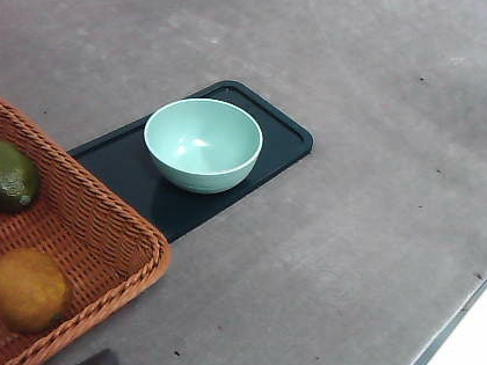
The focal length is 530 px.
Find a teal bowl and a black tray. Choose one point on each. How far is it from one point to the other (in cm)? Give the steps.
Teal bowl: at (205, 141), depth ≈ 60.7 cm
Black tray: at (117, 158), depth ≈ 58.4 cm
Difference across the image ≈ 9.5 cm
Depth difference = 60.7 - 58.4 = 2.3 cm
Straight-line distance = sqrt(difference across the image^2 + depth difference^2) = sqrt(9.5^2 + 2.3^2) = 9.8 cm
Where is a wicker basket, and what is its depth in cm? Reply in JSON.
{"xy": [110, 252], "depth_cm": 48.0}
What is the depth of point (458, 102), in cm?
76.7
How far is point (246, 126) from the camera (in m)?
0.584
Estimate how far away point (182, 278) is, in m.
0.502
